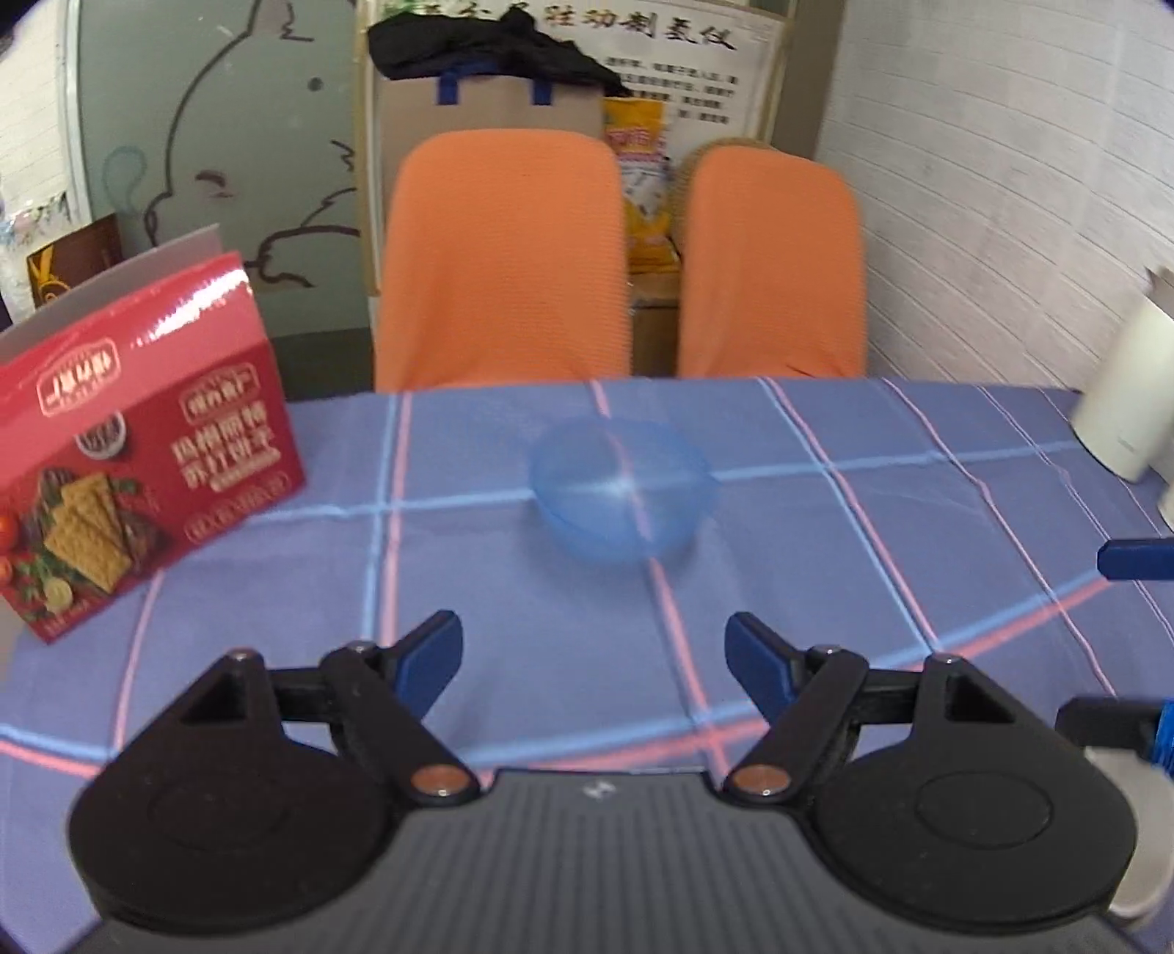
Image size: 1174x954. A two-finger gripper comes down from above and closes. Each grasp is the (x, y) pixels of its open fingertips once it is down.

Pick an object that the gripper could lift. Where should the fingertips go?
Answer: [[515, 451], [616, 487]]

